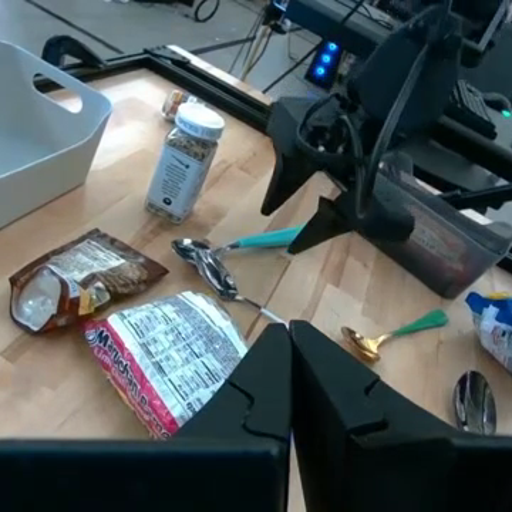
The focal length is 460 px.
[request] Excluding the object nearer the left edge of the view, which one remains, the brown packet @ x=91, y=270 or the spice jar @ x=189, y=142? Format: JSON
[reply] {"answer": "the spice jar"}
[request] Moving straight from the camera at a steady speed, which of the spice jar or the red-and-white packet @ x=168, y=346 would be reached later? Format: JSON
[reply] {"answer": "the spice jar"}
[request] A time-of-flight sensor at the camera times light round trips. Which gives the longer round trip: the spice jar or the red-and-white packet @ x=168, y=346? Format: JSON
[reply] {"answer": "the spice jar"}
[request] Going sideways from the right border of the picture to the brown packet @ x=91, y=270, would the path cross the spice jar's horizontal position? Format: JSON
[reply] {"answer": "yes"}
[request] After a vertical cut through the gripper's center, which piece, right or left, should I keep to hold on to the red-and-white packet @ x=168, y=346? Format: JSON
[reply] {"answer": "left"}
